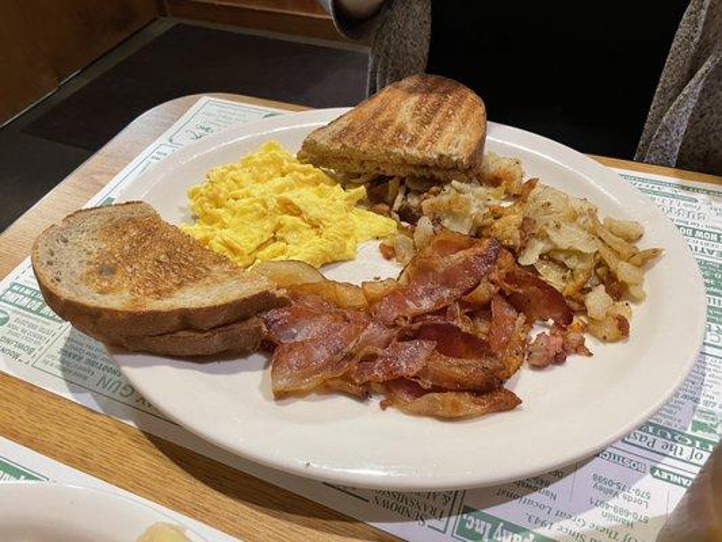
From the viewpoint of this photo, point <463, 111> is 55.7 cm away.
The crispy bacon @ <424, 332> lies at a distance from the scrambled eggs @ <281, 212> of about 12.3 cm.
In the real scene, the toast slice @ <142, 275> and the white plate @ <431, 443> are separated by 15.4 cm, point to point.
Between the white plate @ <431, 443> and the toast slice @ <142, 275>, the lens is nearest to the white plate.
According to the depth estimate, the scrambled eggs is 50.0 cm from the camera.
